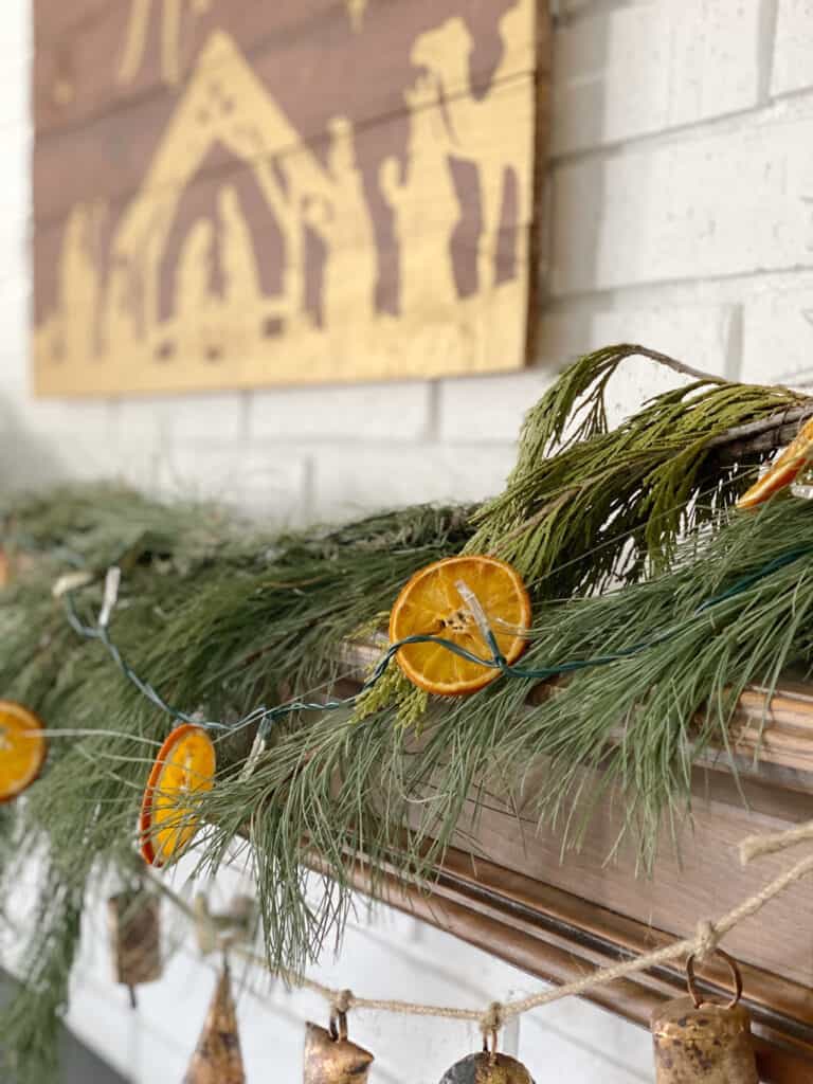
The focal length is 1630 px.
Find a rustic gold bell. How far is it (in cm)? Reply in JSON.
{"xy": [134, 938], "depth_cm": 103.3}
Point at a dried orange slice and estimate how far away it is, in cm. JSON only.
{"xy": [458, 621], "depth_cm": 69.4}
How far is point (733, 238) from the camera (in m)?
0.891
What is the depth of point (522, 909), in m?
0.737
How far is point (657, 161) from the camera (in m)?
0.927
